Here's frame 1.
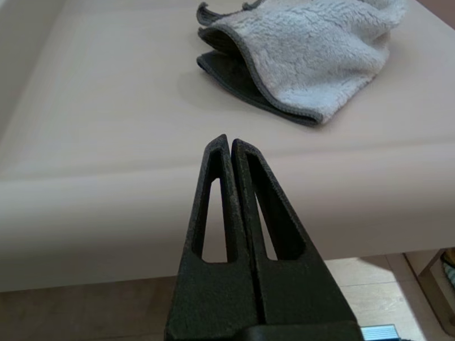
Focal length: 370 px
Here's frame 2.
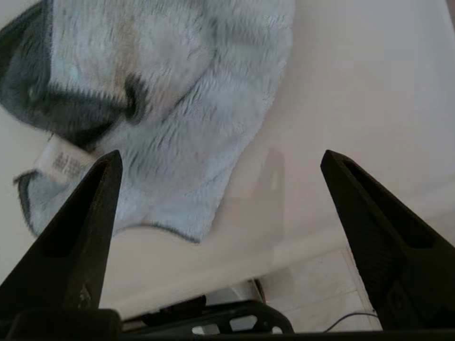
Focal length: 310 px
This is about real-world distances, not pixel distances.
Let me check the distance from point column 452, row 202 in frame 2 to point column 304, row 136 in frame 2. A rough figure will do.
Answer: about 0.09 m
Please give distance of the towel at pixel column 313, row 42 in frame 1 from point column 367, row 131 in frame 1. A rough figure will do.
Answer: about 0.07 m
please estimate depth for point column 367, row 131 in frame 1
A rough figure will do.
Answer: about 0.24 m
